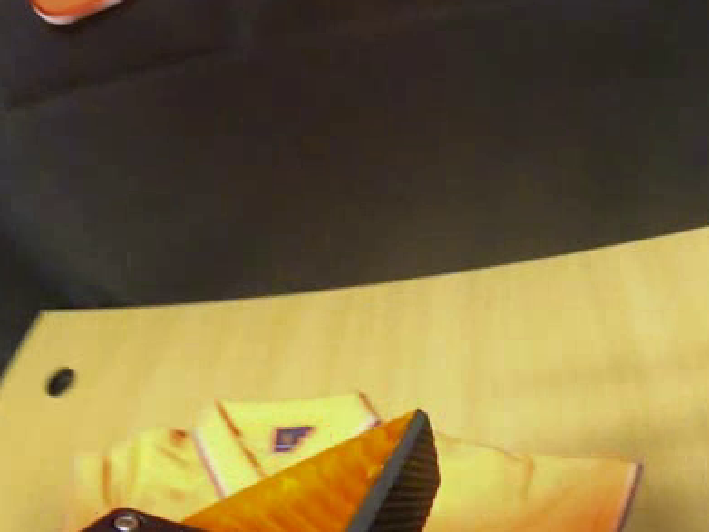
(1) Please determine how far apart pixel (700, 202) and pixel (376, 8) are. Answer in cm. Reply in plain English.
Solution: From pixel (700, 202) to pixel (376, 8) it is 35.5 centimetres.
(2) Estimate depth: pixel (376, 8). Answer in cm. Reply in plain English.
Solution: The z-distance from the camera to pixel (376, 8) is 37.4 centimetres.
(3) Range to pixel (700, 202), in cm? Reply in plain English.
Solution: From where the picture was taken, pixel (700, 202) is about 46.5 centimetres away.
